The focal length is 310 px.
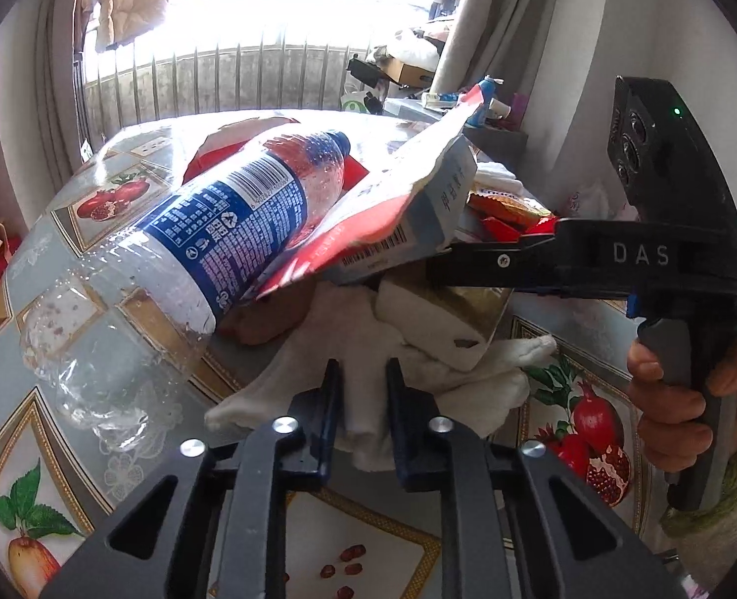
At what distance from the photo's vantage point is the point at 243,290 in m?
0.125

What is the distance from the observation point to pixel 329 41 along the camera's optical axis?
1.652m

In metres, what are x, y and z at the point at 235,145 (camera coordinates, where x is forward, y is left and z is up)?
(0.176, 0.090, 0.105)

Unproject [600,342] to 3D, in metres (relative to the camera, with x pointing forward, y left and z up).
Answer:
(0.183, -0.176, -0.033)

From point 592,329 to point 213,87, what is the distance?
8.216 feet

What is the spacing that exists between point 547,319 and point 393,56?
1.696 m

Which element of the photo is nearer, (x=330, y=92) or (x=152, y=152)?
(x=152, y=152)

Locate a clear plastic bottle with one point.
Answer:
(190,256)

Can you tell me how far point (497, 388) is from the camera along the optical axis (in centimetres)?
12.6

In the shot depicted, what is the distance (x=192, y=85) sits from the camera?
1.566 meters

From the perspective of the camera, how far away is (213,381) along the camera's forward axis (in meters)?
0.130

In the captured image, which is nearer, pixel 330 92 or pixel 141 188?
pixel 141 188

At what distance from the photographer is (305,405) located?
0.299ft

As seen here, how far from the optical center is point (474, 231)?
236mm

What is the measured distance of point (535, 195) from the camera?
126.2 centimetres

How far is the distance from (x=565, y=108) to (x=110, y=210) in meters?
1.566

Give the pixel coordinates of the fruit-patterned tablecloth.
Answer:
(31,425)

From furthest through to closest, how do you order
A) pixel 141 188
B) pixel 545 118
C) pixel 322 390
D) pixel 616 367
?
pixel 545 118
pixel 141 188
pixel 616 367
pixel 322 390

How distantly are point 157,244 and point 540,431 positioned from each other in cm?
19.7
